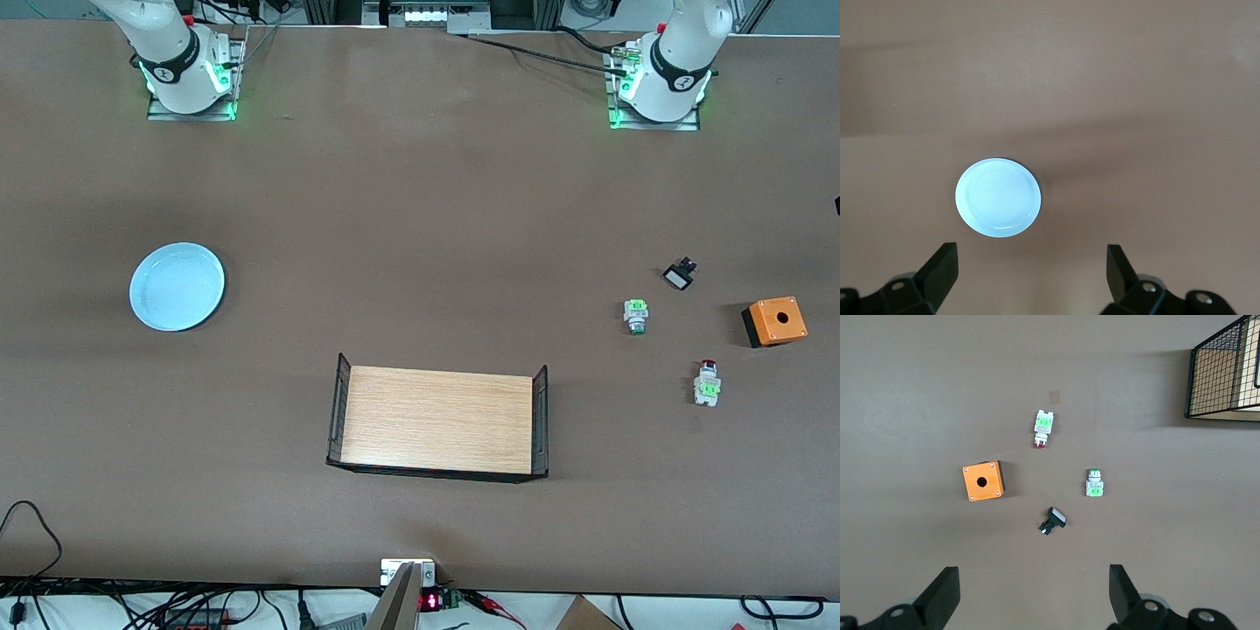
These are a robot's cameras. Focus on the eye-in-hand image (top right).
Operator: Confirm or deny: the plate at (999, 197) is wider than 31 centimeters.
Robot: no
